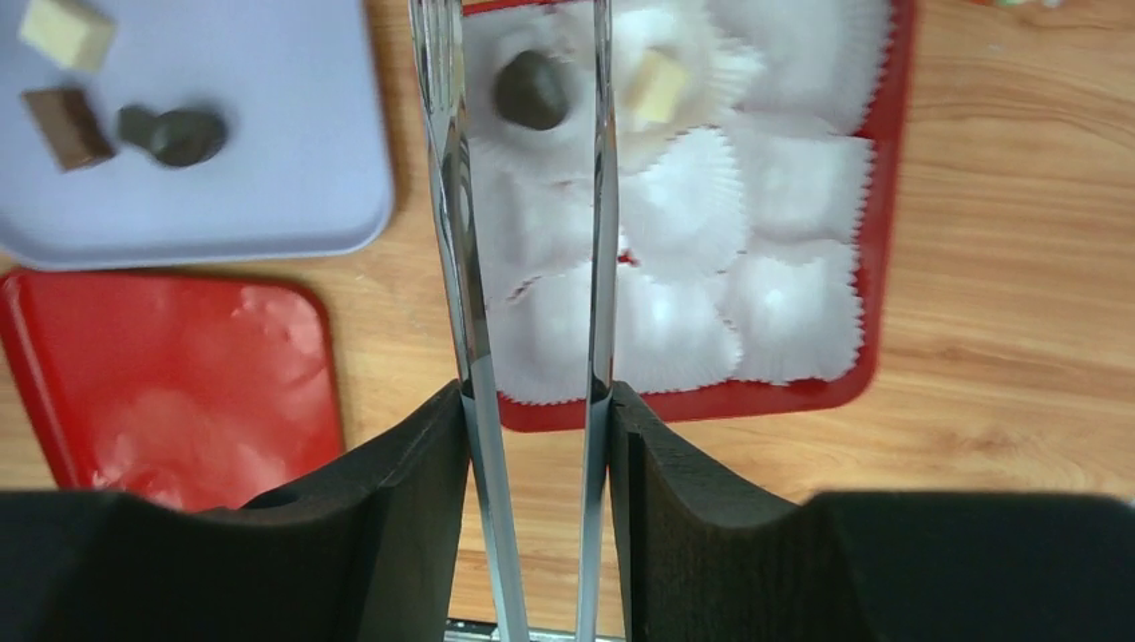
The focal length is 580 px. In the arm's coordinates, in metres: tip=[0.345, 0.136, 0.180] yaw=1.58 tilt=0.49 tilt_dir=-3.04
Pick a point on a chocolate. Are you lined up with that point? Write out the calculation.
Chocolate: at (80, 147)
Going straight down, the gripper lands at: (566, 243)
Gap right in the image ≈ -0.227 m
Gap up in the image ≈ 0.049 m
Image right, in the arm's axes = (cos(yaw), sin(yaw)) = (cos(1.58), sin(1.58)) = (-0.009, 1.000)
Image up, in the arm's axes = (-sin(yaw), cos(yaw)) = (-1.000, -0.009)
Move = gap right × image right + gap up × image up = -0.227 × (-0.009, 1.000) + 0.049 × (-1.000, -0.009) = (-0.047, -0.227) m
Target = tip + move = (0.345, 0.136) + (-0.047, -0.227) = (0.298, -0.091) m
Length of the move = √((-0.047)² + (-0.227)²) = 0.232 m
Lined up (within 0.02 m)? 0.232 ≥ 0.02, so no
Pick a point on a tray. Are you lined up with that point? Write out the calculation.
Tray: at (727, 400)
Going straight down, the gripper lands at: (566, 243)
Gap right in the image ≈ 0.081 m
Gap up in the image ≈ -0.070 m
Image right, in the arm's axes = (cos(yaw), sin(yaw)) = (cos(1.58), sin(1.58)) = (-0.009, 1.000)
Image up, in the arm's axes = (-sin(yaw), cos(yaw)) = (-1.000, -0.009)
Move = gap right × image right + gap up × image up = 0.081 × (-0.009, 1.000) + (-0.070) × (-1.000, -0.009) = (0.069, 0.082) m
Target = tip + move = (0.345, 0.136) + (0.069, 0.082) = (0.414, 0.218) m
Length of the move = √(0.069² + 0.082²) = 0.107 m
Lined up (within 0.02 m)? 0.107 ≥ 0.02, so no
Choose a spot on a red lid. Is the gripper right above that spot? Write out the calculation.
Red lid: at (176, 368)
Going straight down, the gripper lands at: (566, 243)
Gap right in the image ≈ -0.231 m
Gap up in the image ≈ -0.079 m
Image right, in the arm's axes = (cos(yaw), sin(yaw)) = (cos(1.58), sin(1.58)) = (-0.009, 1.000)
Image up, in the arm's axes = (-sin(yaw), cos(yaw)) = (-1.000, -0.009)
Move = gap right × image right + gap up × image up = -0.231 × (-0.009, 1.000) + (-0.079) × (-1.000, -0.009) = (0.081, -0.230) m
Target = tip + move = (0.345, 0.136) + (0.081, -0.230) = (0.426, -0.094) m
Length of the move = √(0.081² + (-0.230)²) = 0.244 m
Lined up (within 0.02 m)? 0.244 ≥ 0.02, so no
